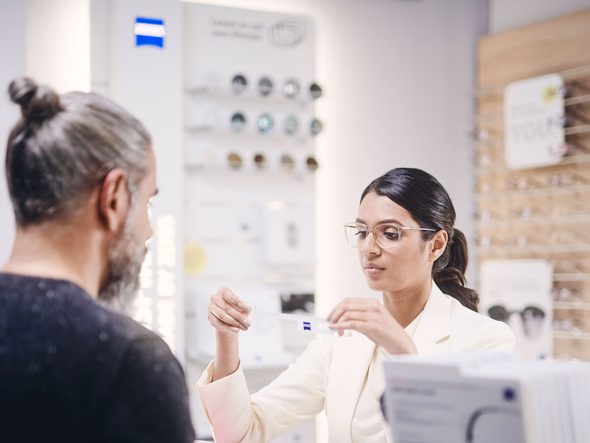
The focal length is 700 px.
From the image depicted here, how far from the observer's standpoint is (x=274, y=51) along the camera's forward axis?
5000mm

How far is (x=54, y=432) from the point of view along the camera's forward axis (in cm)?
103

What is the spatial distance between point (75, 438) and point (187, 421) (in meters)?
0.16

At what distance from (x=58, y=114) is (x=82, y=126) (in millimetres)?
47

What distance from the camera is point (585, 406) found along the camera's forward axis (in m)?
1.30

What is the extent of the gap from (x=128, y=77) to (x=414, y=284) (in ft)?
9.36

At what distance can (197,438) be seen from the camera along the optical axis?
4321 millimetres

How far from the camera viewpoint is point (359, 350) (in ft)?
7.51

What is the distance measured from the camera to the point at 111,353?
105cm

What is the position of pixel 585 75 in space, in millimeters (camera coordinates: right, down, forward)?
(2027, -1021, 4803)

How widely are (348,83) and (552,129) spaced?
156 centimetres

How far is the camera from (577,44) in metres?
4.87

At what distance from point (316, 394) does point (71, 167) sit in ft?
4.95

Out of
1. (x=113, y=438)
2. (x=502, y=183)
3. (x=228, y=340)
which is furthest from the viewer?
(x=502, y=183)

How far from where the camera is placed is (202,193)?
4796 mm

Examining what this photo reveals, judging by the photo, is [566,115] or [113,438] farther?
[566,115]

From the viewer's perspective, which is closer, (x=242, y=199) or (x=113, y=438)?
(x=113, y=438)

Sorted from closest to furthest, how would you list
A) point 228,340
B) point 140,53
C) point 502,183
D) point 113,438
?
point 113,438, point 228,340, point 140,53, point 502,183

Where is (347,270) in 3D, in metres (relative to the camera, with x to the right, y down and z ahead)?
(0.40, 0.37, 5.30)

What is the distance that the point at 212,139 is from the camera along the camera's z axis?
482 centimetres

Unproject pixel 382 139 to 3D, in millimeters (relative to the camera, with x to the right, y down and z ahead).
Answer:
(688, -649, 5502)

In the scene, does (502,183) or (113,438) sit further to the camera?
(502,183)

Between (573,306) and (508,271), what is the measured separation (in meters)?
0.55
